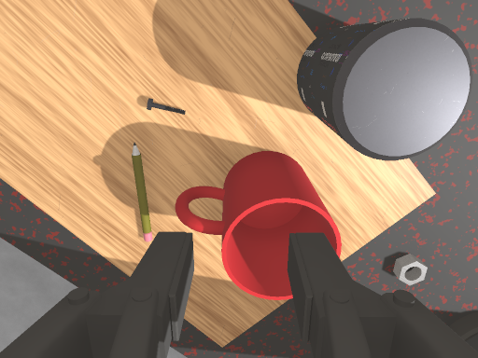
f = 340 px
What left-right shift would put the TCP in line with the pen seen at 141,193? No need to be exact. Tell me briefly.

9 centimeters to the left.

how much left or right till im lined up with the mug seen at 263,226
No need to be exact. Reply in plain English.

Roughly 2 centimeters to the right for the mug seen at 263,226.

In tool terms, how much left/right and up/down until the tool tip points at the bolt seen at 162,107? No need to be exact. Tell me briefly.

6 centimeters to the left and 2 centimeters up.

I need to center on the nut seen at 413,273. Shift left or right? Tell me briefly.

Right, I think.

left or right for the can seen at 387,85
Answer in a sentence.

It's right for the can seen at 387,85.

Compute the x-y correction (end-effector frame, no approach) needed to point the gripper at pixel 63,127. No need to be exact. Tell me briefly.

15 centimeters to the left and 0 centimeters up, roughly.

